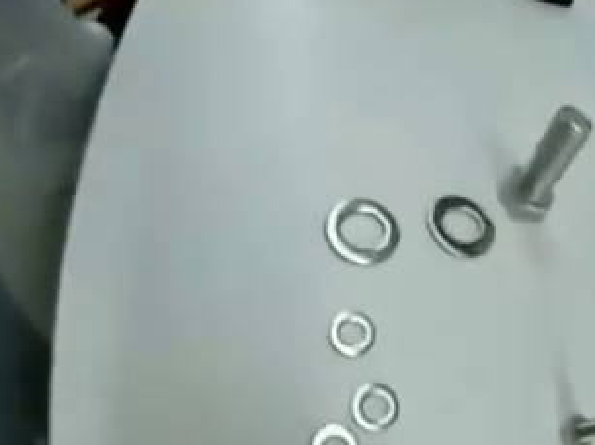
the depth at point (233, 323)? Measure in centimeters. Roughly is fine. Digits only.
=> 17
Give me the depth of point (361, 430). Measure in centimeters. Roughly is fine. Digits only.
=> 14
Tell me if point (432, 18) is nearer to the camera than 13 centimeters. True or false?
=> False.
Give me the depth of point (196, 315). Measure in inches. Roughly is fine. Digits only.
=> 7
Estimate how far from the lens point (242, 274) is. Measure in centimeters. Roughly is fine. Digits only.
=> 18
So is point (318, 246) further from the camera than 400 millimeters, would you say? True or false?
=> False.
